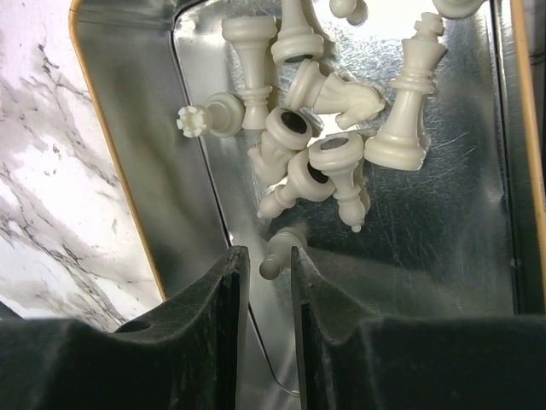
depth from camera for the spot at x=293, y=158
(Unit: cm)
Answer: It's roughly 13.3 centimetres from the lens.
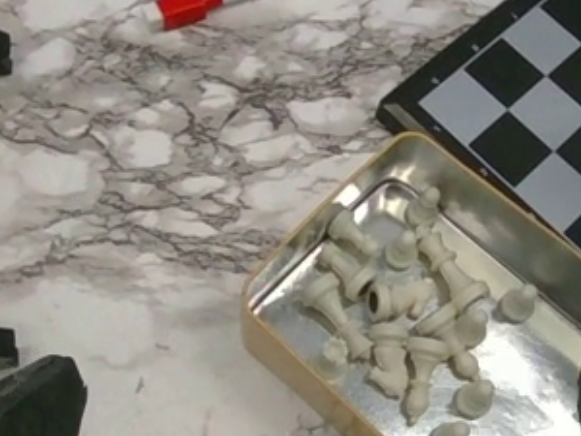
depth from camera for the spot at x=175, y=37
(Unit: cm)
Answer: It's roughly 44.4 centimetres from the lens.
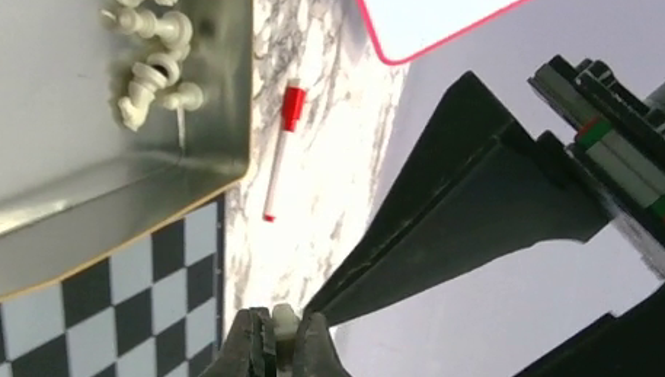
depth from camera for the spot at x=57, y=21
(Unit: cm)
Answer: It's roughly 27.4 centimetres from the lens.
